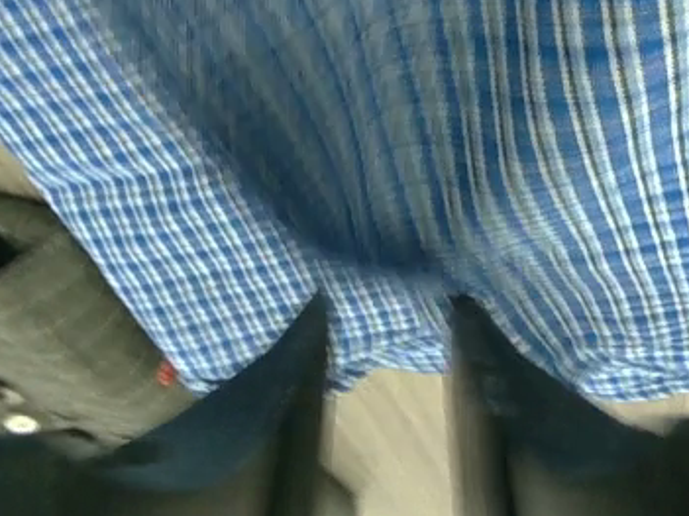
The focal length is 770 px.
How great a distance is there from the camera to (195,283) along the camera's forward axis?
214 millimetres

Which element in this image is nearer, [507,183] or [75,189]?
[507,183]

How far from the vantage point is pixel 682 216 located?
0.462 ft

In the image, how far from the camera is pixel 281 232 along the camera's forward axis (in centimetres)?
18.7

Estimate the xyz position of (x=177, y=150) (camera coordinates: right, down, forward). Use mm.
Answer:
(-37, -24, 175)

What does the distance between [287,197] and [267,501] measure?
111mm

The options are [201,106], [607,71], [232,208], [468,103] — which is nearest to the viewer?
[607,71]

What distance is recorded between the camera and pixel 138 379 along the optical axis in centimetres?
28.2

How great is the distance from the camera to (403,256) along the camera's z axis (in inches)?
6.87

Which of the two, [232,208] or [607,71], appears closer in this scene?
[607,71]

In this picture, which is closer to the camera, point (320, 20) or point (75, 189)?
point (320, 20)

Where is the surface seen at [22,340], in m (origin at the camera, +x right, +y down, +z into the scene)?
(-0.102, 0.026, 0.257)

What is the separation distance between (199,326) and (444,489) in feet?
0.681

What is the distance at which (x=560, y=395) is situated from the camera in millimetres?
92

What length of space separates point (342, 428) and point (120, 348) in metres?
0.124

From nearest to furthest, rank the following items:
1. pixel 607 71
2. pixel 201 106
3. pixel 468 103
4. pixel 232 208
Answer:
pixel 607 71
pixel 468 103
pixel 201 106
pixel 232 208

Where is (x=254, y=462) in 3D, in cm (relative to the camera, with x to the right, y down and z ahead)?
(-0.8, 1.8, 7.1)

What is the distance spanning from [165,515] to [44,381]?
0.273m

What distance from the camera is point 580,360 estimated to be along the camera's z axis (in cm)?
18.5

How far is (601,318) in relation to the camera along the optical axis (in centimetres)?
17.2

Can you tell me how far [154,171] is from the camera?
18.2 cm

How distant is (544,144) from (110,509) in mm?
109

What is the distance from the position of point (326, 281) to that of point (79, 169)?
6.5 cm
